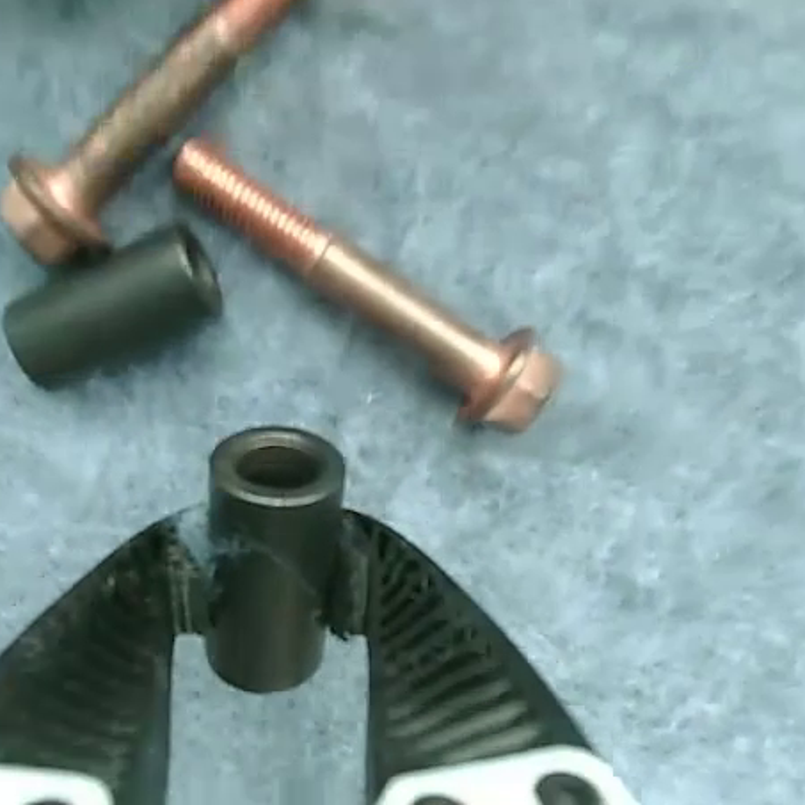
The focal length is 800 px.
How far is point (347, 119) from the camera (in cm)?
13.6
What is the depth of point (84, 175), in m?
0.130
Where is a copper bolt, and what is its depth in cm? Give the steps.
Position in the image: (507, 377)
Edge pixels: (221, 216), (544, 401)
Size in the image = √((544 - 221)² + (401 - 216)²) = 372 px
Physical size ≈ 6.3 cm
Distance from the camera = focal length · physical size / size in the image = 800 · 6.3 / 372 = 13.5 cm
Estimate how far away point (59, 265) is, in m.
0.144
